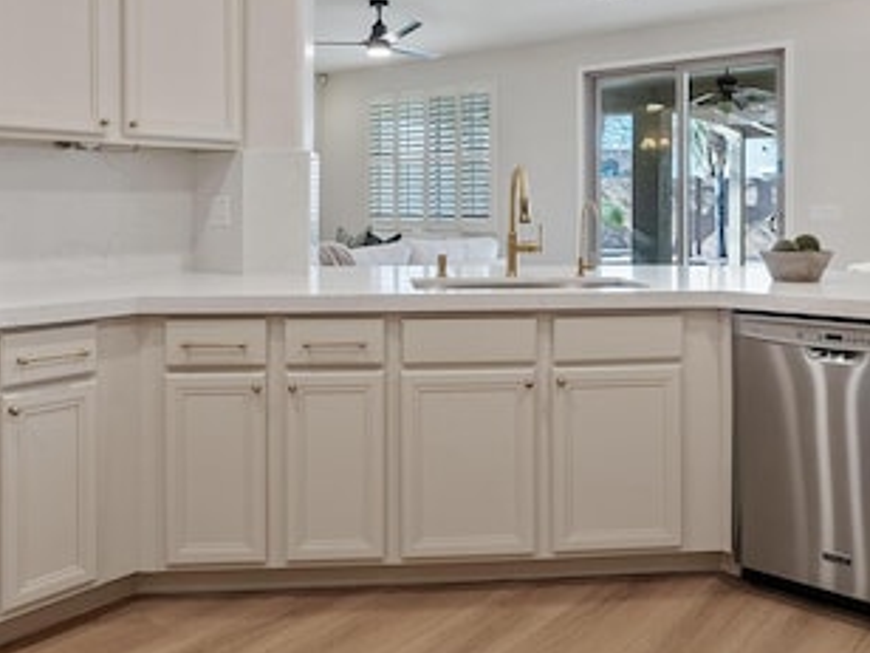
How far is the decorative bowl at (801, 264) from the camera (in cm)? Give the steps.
Opposite edges: (764, 258), (831, 259)
Real size: about 21.6 cm
Size in the image = sqrt((831 - 764)^2 + (259 - 258)^2) = 67 px
Focal length: about 890 px
Depth = focal length * real size / size in the image = 890 * 21.6 / 67 = 286.9 cm
